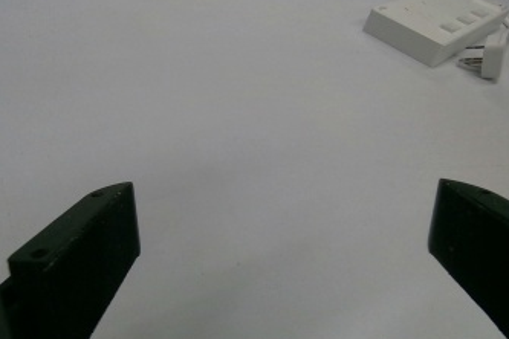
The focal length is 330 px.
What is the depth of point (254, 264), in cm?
15.8
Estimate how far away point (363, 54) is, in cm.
32.7
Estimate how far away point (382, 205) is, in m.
0.196
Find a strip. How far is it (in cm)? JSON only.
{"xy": [433, 22], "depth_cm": 34.8}
